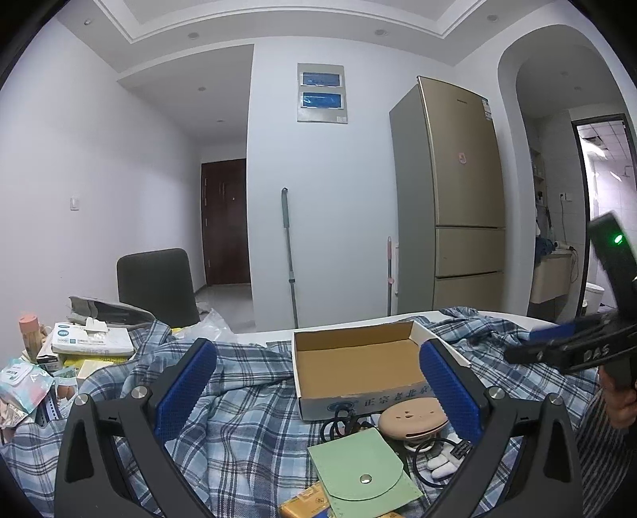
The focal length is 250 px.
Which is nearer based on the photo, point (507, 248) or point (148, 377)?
point (148, 377)

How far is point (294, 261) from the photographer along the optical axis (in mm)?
1474

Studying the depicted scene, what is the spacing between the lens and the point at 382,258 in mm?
1543

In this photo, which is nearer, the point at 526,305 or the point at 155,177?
the point at 526,305

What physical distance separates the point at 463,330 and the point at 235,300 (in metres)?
3.190

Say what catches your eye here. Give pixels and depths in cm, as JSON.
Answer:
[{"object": "green pouch", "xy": [364, 466], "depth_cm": 15.5}, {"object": "blue plaid cloth", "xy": [247, 422], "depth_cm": 23.4}]

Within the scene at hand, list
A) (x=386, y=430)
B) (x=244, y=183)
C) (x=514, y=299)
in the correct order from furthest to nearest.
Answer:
(x=244, y=183) → (x=514, y=299) → (x=386, y=430)

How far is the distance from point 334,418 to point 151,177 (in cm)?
285.6

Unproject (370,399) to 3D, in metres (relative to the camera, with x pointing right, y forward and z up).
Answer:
(0.061, 0.253, -0.153)

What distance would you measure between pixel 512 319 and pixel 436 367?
2.004 ft

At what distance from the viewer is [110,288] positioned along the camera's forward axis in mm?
1433

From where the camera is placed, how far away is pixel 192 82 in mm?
1576

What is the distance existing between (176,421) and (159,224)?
2.951 metres

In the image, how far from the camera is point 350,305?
1561 millimetres

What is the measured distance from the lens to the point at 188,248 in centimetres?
322.3

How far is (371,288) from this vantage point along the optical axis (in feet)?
5.129

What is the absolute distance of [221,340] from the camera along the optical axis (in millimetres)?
399

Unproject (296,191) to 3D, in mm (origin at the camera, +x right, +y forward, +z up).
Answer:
(-134, 1417, 463)
